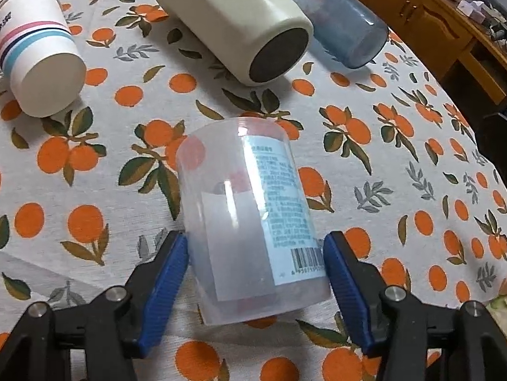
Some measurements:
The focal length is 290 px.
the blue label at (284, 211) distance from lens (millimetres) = 103
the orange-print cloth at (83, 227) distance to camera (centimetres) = 12.6
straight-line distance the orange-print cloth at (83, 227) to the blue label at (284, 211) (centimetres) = 10.4
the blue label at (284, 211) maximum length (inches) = 2.2
